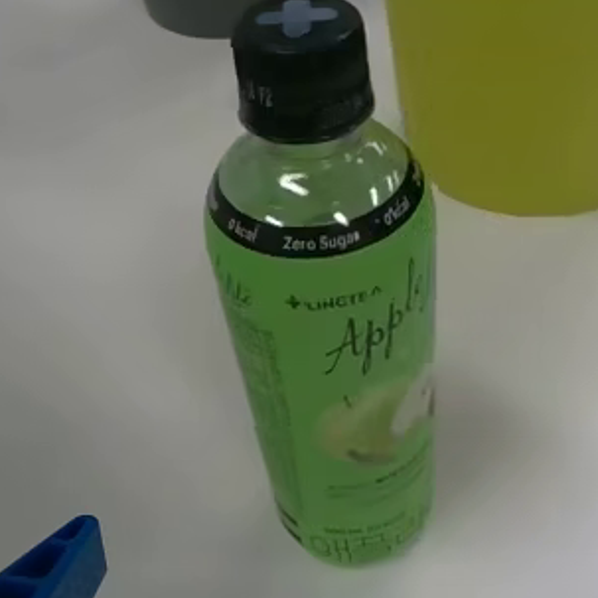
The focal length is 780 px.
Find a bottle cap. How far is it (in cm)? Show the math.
Pixel: (300, 66)
Edge pixels: (237, 75), (365, 63)
Apparent size = √((365 − 237)² + (75 − 63)²) = 129 px
Real size ≈ 2.8 cm
Distance = focal length × real size ÷ apparent size = 780 × 2.8 ÷ 129 = 16.9 cm
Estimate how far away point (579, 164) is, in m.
0.411
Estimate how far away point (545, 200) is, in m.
0.429
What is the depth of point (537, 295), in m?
0.396
